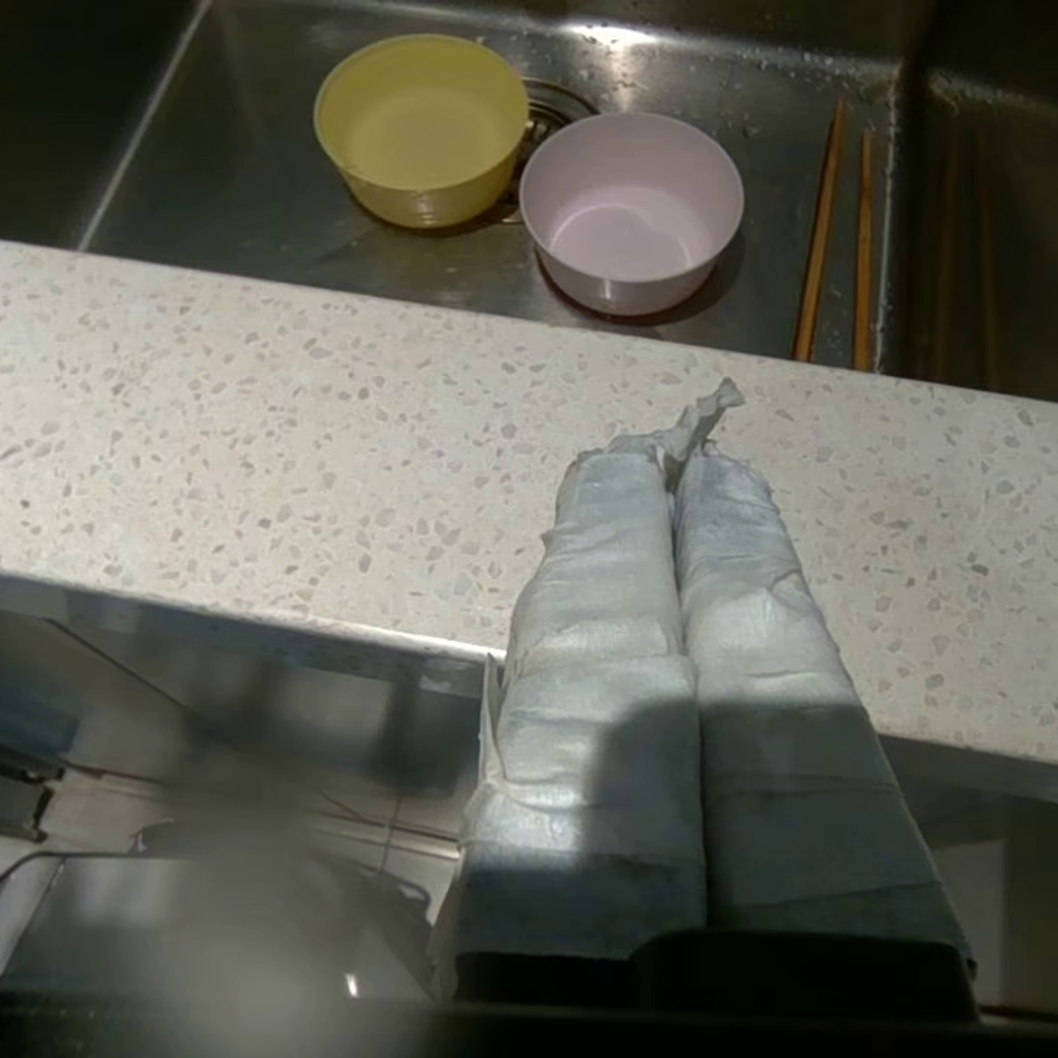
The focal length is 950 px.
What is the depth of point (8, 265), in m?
0.281
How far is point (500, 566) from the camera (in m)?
0.238
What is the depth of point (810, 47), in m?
0.593
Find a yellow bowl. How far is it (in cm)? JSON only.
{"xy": [422, 124], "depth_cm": 55.7}
